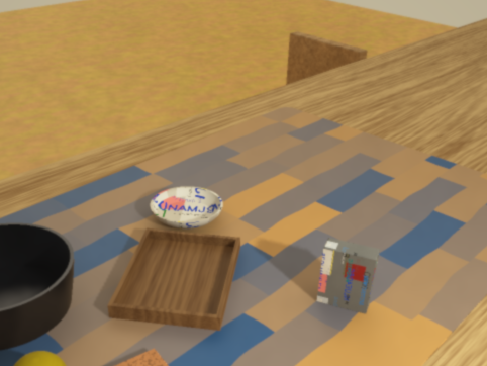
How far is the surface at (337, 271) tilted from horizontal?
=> approx. 90 deg
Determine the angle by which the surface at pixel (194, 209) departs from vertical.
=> approx. 90 deg
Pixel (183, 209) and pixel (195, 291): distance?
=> approx. 14.3 cm
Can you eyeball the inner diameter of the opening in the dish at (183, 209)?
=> approx. 7.3 cm
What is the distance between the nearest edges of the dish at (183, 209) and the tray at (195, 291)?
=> approx. 1.1 cm
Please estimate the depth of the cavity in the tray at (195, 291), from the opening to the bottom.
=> approx. 1.0 cm
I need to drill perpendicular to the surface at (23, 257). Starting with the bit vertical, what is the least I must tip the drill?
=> approx. 80 deg
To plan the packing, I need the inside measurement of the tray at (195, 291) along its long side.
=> approx. 11.4 cm
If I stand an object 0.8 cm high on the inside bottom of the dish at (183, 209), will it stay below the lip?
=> yep
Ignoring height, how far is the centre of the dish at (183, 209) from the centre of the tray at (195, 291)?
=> approx. 11.1 cm
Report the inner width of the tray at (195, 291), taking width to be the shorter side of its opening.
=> approx. 8.7 cm
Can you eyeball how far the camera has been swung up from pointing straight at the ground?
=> approx. 62 deg
